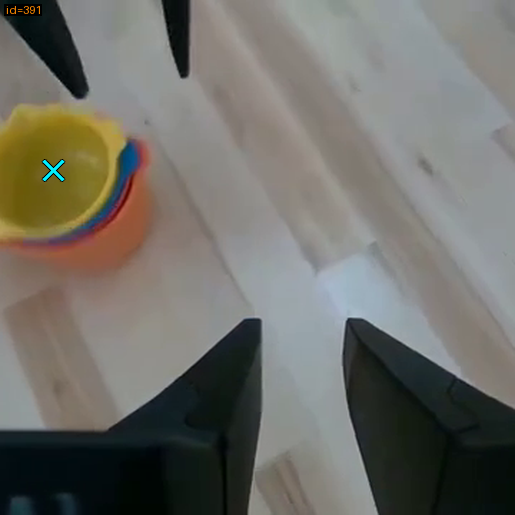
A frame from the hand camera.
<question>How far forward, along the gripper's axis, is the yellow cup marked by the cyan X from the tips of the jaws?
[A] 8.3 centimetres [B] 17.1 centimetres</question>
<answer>B</answer>
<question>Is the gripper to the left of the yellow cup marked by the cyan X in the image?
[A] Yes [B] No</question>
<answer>B</answer>
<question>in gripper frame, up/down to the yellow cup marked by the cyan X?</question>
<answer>up by 1.1 centimetres</answer>
